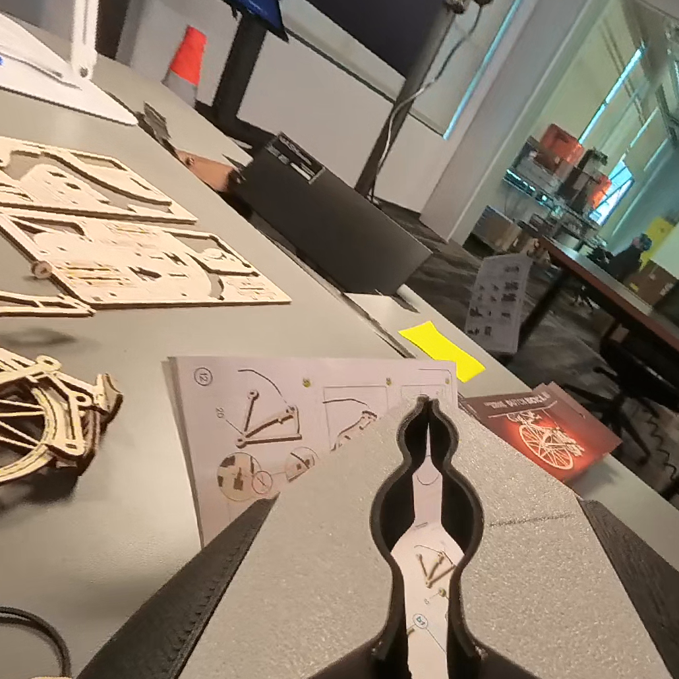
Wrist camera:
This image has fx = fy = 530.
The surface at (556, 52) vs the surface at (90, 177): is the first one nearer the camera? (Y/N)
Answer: N
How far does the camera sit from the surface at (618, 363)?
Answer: 100.8 inches
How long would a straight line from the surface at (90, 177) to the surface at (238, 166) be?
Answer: 11.2 inches
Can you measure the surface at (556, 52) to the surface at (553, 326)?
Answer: 89.8 inches
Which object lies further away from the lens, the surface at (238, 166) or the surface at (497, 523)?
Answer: The surface at (238, 166)
